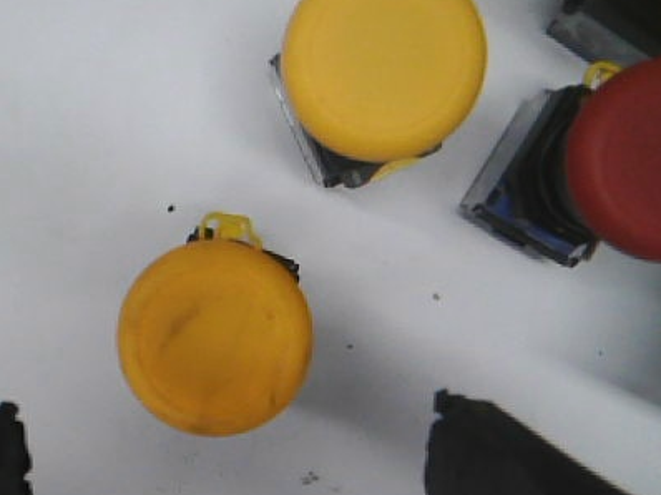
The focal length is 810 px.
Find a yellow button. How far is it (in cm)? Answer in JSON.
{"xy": [382, 49], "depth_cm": 15.2}
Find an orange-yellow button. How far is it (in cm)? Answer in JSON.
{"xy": [216, 316], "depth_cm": 15.6}
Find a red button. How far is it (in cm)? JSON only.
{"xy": [660, 148], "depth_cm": 15.1}
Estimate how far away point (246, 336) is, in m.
0.156
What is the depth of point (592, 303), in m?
0.228
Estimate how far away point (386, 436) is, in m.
0.232
